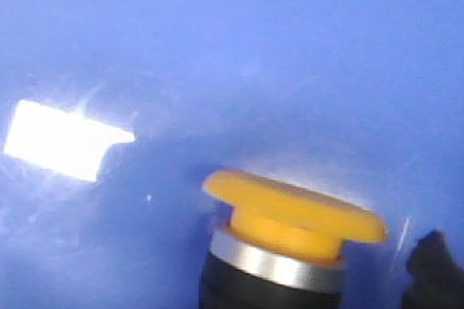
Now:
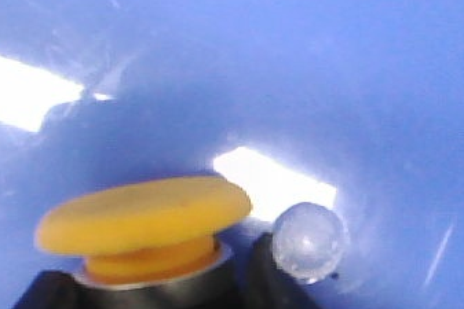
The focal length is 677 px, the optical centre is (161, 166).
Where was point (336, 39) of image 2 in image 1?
[264, 64]
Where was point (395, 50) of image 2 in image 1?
[314, 70]
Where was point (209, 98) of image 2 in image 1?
[164, 120]
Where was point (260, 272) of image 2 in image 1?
on the gripper
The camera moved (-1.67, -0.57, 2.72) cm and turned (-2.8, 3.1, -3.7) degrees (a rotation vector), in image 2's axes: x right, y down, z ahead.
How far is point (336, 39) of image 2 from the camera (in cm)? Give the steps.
Match in image 1: (264, 64)
Lens distortion: small
With the camera's turn undone = (264, 64) rotated by (2.8, -3.1, 3.7) degrees = (235, 36)
Parallax in x = 235 - 336 = -101 px
Pixels from centre = 235 - 161 = 74 px
Depth = (focal length * move right - pixels from centre * move ahead) / parallax = (677 * (-1.67) - 74 * 2.72) / (-101) = (-1130.59 - 201.28) / (-101) = -1331.87 / (-101) = 13.2 cm
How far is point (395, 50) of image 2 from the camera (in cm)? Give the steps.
Match in image 1: (314, 70)
Lens distortion: small
With the camera's turn undone = (314, 70) rotated by (2.8, -3.1, 3.7) degrees = (284, 46)
Parallax in x = 284 - 395 = -111 px
Pixels from centre = 284 - 161 = 123 px
Depth = (focal length * move right - pixels from centre * move ahead) / parallax = (677 * (-1.67) - 123 * 2.72) / (-111) = (-1130.59 - 334.56) / (-111) = -1465.15 / (-111) = 13.2 cm
